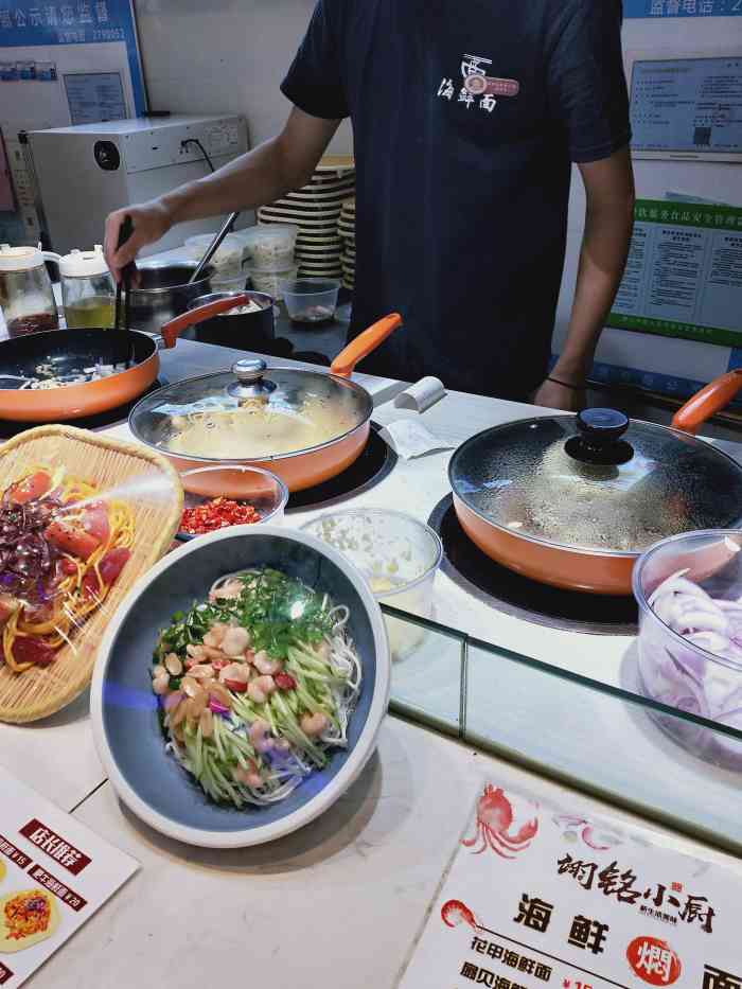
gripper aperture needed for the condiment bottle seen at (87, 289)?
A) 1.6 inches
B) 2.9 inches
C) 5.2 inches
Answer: B) 2.9 inches
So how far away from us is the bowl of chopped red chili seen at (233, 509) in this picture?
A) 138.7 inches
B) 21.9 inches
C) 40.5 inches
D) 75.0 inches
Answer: C) 40.5 inches
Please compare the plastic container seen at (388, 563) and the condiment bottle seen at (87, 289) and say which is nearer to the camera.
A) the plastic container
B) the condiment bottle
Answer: A) the plastic container
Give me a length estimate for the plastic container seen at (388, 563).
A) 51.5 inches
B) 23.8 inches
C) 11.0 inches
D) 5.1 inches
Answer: D) 5.1 inches
